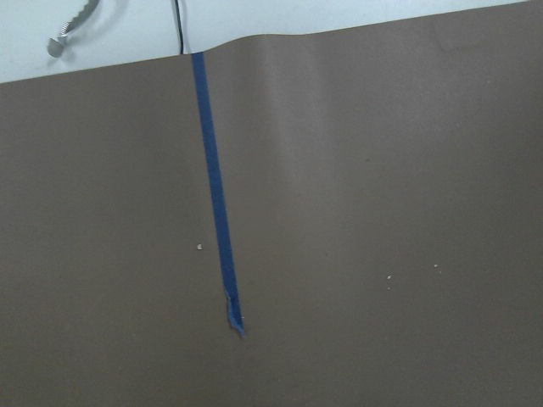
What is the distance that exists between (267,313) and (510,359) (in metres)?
0.181

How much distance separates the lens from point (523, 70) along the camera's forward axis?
0.323 meters

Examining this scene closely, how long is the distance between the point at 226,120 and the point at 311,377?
0.677ft

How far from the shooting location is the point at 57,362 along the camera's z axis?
287 mm

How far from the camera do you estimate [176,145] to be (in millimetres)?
314

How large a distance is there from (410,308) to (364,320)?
3.6 centimetres

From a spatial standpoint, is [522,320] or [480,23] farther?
[480,23]

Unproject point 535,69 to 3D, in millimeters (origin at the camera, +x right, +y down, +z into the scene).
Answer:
(218, -112, 323)

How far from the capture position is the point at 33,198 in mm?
308

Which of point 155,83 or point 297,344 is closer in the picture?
point 297,344

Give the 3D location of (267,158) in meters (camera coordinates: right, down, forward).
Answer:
(-0.003, -0.037, 0.312)

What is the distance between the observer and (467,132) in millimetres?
315

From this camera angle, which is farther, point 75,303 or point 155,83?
point 155,83

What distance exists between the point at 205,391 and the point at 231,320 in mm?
53

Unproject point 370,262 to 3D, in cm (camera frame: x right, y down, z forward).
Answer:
(7.5, 4.4, 29.9)

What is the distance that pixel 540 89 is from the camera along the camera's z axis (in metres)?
0.320

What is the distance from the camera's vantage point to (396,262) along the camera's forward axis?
0.982ft

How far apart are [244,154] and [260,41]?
0.323 ft

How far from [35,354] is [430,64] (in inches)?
15.00

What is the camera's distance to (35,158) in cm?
31.3

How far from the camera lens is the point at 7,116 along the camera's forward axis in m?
0.319
